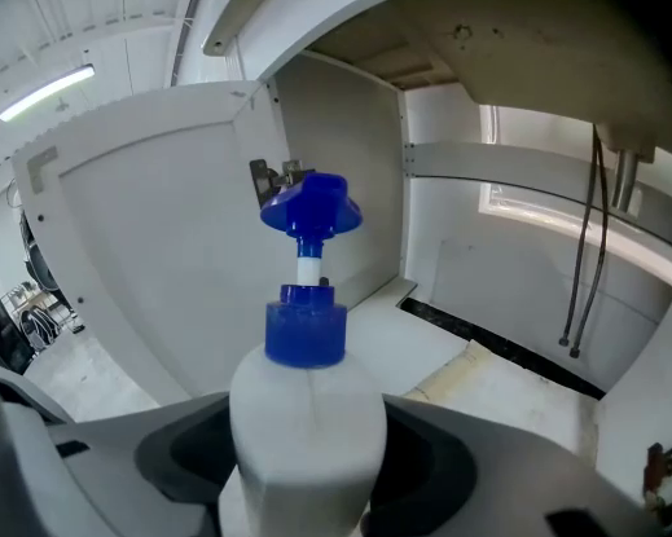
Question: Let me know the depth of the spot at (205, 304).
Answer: 8 inches.

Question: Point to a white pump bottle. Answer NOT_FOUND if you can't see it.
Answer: (307, 409)

